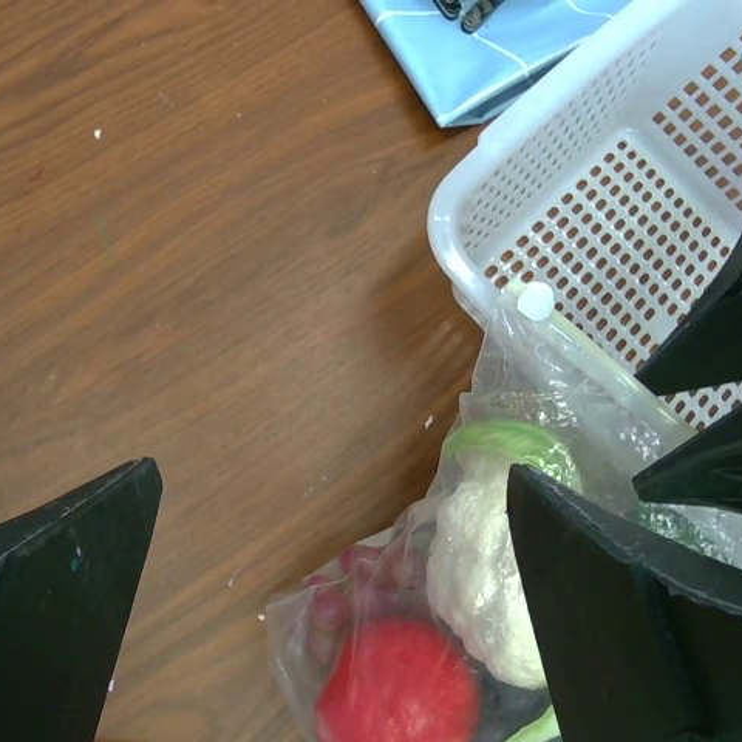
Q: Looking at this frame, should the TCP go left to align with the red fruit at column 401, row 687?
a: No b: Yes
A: a
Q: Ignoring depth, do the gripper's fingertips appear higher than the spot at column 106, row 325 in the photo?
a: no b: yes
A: a
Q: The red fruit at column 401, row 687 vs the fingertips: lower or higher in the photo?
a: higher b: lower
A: b
